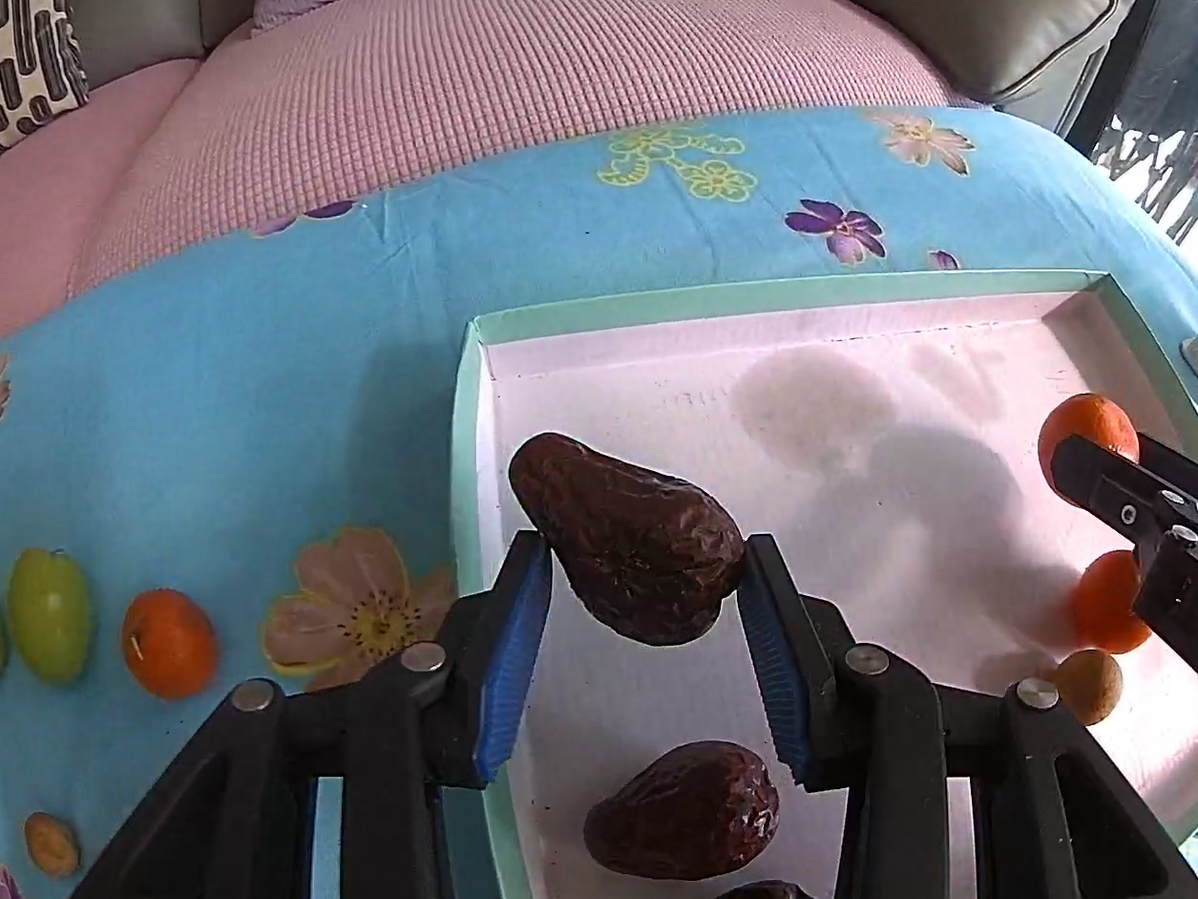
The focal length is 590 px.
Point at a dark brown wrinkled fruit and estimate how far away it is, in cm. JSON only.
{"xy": [651, 553], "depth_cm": 10.7}
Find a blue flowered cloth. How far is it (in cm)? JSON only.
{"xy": [232, 424], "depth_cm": 18.3}
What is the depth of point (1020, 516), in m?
0.174
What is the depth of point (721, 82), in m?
0.347
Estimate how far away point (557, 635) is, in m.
0.150
